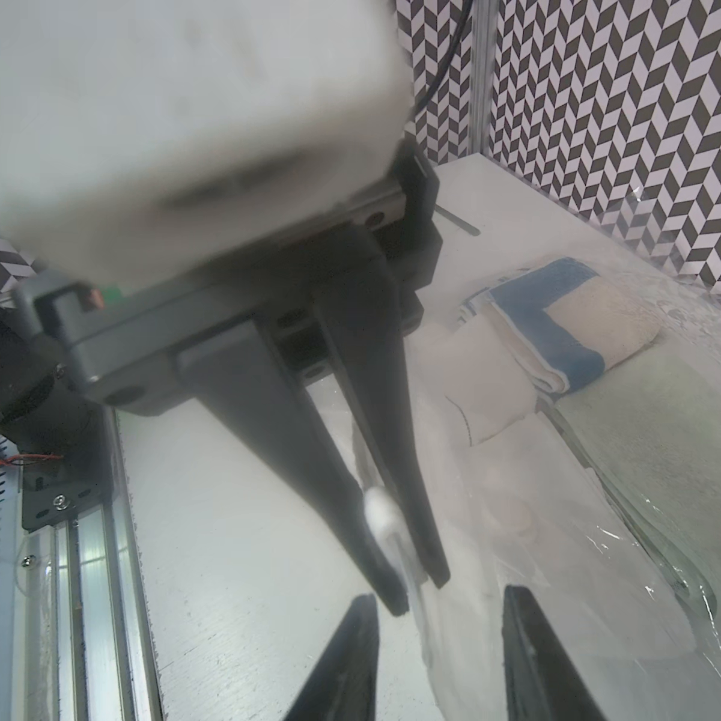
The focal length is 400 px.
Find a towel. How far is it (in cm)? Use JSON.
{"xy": [572, 324], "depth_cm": 50.6}
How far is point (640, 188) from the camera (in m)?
0.557
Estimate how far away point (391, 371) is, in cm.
10.7
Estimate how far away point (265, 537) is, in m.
0.354
